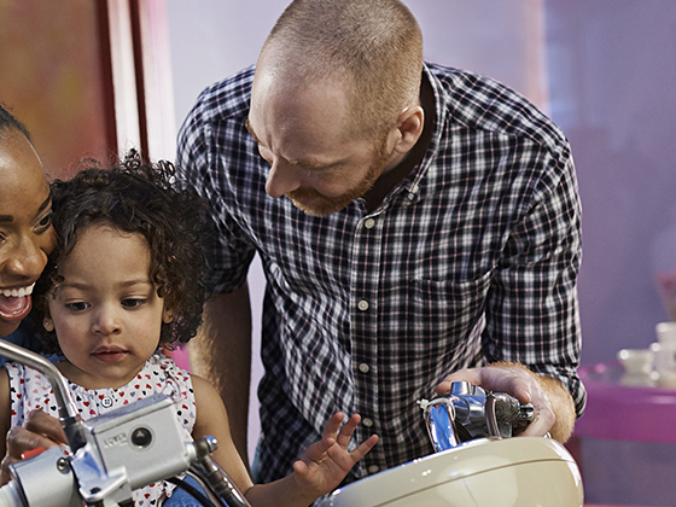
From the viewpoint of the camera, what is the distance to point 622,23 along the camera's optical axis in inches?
119

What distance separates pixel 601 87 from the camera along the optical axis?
3032mm

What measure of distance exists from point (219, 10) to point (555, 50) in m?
0.90

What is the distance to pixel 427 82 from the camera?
1738 millimetres

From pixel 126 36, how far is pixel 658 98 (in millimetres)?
1358

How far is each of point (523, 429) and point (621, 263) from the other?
6.15 feet

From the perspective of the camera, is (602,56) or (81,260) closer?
(81,260)

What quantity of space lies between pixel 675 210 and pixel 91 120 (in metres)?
1.51

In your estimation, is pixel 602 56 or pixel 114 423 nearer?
pixel 114 423

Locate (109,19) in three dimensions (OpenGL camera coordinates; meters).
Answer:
(-0.54, 0.56, -2.66)

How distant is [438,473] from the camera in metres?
0.80

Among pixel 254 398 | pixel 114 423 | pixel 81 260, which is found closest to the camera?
pixel 114 423

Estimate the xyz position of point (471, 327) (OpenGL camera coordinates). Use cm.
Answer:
(21, -12, -181)

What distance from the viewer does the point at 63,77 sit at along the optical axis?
2708 mm

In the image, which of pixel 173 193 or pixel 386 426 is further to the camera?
pixel 386 426

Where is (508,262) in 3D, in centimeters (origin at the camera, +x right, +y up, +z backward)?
(25, -1, -174)

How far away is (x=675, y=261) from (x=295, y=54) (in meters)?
1.86

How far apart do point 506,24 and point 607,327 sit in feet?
2.73

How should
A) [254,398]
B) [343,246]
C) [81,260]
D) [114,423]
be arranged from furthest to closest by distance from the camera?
[254,398] > [343,246] > [81,260] > [114,423]

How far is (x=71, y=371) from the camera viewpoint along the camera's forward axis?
4.61 feet

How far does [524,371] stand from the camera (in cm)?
131

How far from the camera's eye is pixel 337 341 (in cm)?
180

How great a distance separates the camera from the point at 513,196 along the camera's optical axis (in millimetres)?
1699
